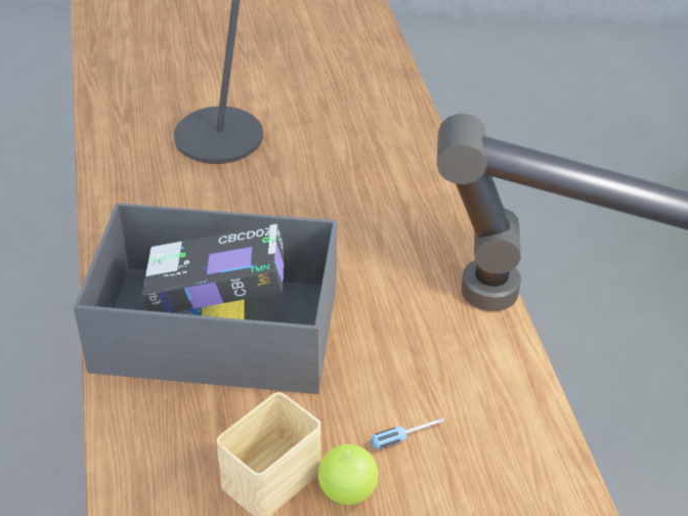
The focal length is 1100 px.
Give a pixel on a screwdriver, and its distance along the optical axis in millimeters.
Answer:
[395, 435], 1323 millimeters

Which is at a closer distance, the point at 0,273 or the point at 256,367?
the point at 256,367

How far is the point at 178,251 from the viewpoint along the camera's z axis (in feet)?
4.651

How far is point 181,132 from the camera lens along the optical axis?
1768 mm

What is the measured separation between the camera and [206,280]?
136.0cm

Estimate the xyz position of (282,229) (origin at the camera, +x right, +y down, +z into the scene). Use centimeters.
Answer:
(-8.3, -3.8, 147.2)

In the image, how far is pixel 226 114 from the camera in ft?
5.929

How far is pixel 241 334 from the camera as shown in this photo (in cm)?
133.1

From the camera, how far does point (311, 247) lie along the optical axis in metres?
1.487

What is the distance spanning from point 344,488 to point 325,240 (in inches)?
14.78

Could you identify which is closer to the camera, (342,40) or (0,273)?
(342,40)

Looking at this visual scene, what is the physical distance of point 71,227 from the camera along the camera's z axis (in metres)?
2.880

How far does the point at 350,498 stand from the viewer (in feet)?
4.057

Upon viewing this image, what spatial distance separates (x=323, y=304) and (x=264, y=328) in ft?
0.260

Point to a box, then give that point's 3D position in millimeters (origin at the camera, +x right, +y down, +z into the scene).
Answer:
(215, 270), at (-160, 16, 1370)

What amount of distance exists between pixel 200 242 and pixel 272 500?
1.185ft

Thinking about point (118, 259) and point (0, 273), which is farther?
point (0, 273)

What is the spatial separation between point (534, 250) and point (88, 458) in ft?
5.713

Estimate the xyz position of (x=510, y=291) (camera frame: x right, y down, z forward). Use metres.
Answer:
(0.225, 0.045, 1.486)

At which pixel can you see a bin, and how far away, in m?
(263, 448), 1.322 m
